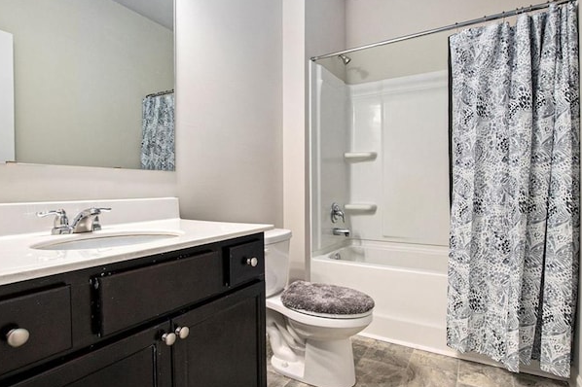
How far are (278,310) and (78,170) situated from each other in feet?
3.50

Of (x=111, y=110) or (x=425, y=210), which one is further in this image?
(x=425, y=210)

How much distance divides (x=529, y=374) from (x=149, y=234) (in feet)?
6.48

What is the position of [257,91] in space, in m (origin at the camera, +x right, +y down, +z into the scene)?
(-0.21, -0.65, 2.18)

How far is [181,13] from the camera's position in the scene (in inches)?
65.1

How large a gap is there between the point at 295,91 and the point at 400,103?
956 millimetres

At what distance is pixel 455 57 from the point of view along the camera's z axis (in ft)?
6.15

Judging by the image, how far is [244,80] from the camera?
2.06m

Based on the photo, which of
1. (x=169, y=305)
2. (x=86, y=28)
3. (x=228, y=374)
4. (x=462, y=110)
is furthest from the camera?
(x=462, y=110)

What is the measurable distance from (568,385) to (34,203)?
2.41m

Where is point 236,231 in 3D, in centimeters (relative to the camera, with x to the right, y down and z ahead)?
(-18, 12, 111)

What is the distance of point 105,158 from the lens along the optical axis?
1.34m

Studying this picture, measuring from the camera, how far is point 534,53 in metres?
1.68

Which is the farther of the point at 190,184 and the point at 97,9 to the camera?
the point at 190,184

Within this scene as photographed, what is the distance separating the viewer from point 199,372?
97cm

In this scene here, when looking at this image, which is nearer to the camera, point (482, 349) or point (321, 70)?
point (482, 349)

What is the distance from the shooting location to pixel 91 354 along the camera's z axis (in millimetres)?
711

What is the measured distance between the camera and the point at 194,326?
37.4 inches

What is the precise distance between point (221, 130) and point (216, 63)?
359mm

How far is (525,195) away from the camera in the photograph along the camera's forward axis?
1.64m

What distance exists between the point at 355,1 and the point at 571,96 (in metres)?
2.03

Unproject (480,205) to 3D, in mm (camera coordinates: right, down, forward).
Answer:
(966, 62, 1780)

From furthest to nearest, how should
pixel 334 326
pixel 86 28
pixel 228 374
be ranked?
pixel 334 326 → pixel 86 28 → pixel 228 374
